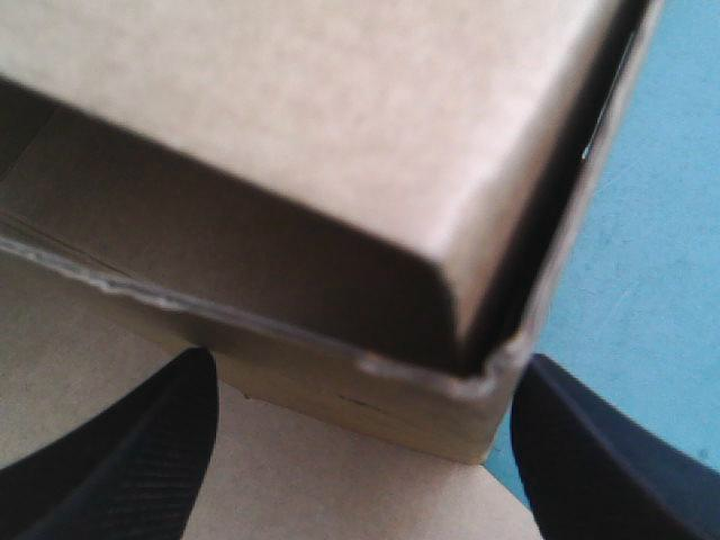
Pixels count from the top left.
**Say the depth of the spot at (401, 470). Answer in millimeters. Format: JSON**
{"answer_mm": 215}

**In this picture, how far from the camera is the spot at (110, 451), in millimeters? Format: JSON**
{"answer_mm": 79}

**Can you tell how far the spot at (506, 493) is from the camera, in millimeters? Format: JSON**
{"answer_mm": 207}

